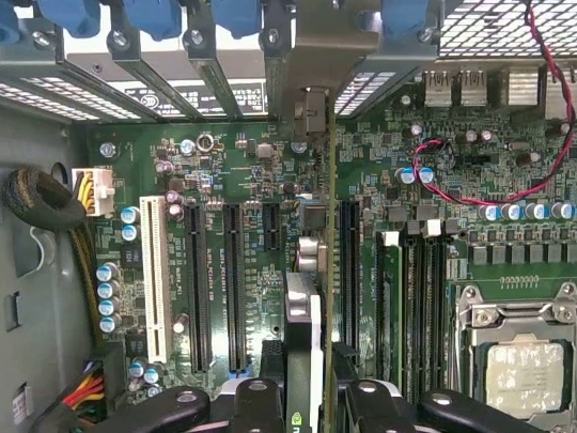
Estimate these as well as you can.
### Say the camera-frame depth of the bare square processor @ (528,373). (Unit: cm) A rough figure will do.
Estimated at 23 cm.

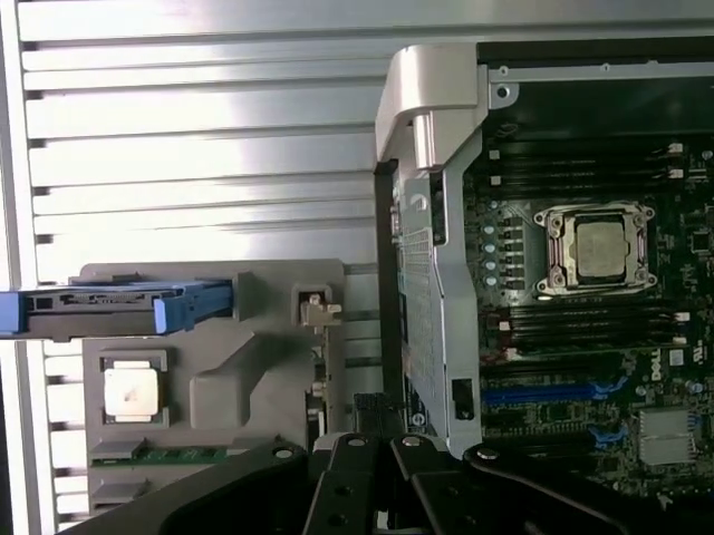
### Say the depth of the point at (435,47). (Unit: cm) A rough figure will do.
Estimated at 20 cm.

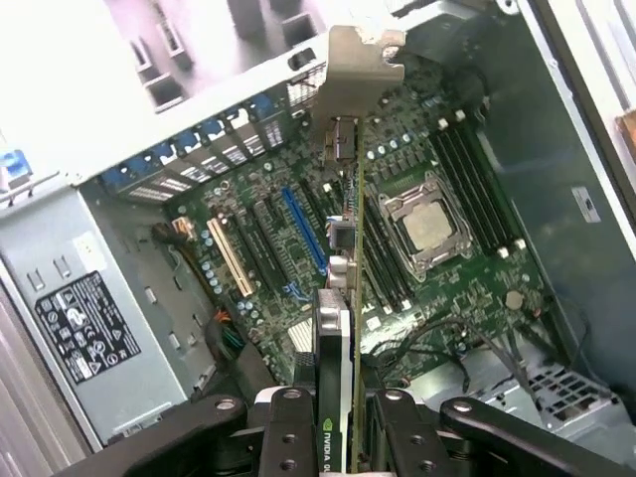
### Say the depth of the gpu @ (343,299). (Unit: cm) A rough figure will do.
Estimated at 15 cm.

